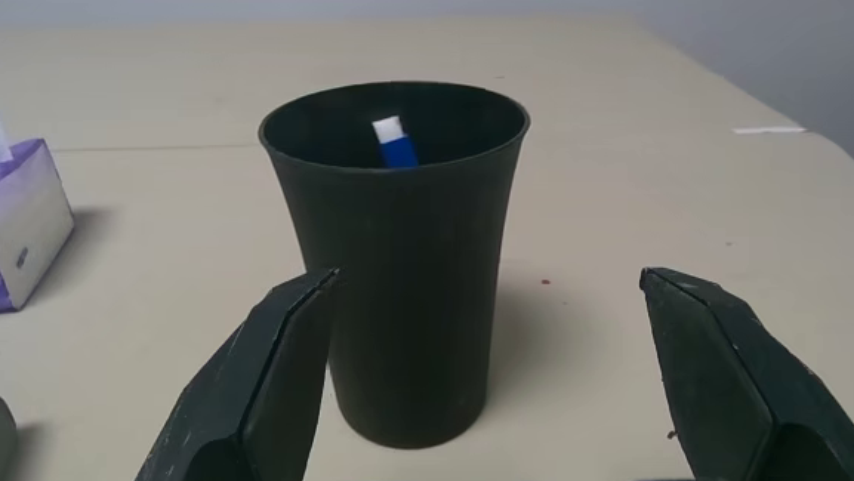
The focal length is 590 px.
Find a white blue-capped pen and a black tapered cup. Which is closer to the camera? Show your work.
White blue-capped pen: pixel (392, 145), depth: about 21.2 cm
Black tapered cup: pixel (395, 274), depth: about 16.7 cm
Comparison: 16.7 < 21.2
Closer to the camera: black tapered cup
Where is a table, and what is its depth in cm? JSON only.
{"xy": [632, 196], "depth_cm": 38.5}
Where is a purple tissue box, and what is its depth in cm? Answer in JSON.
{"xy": [14, 222], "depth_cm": 29.6}
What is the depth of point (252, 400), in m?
0.08
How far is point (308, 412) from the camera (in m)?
0.10
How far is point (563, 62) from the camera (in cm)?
69.7
